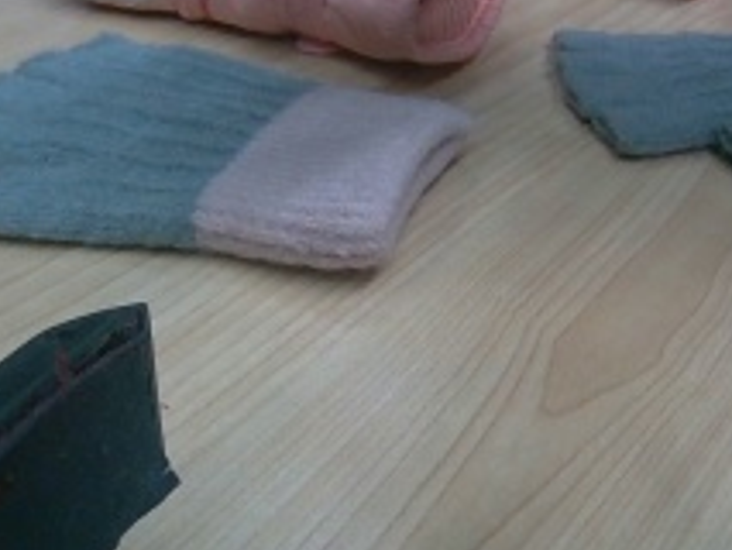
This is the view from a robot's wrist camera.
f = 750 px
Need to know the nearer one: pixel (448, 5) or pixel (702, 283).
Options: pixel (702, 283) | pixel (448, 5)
pixel (702, 283)

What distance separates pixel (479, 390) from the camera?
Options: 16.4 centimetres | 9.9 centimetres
16.4 centimetres

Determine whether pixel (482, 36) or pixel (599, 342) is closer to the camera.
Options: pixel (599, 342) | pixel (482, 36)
pixel (599, 342)

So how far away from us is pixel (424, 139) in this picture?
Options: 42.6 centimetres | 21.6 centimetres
21.6 centimetres

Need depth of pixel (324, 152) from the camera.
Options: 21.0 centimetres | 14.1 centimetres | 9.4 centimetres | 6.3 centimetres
21.0 centimetres

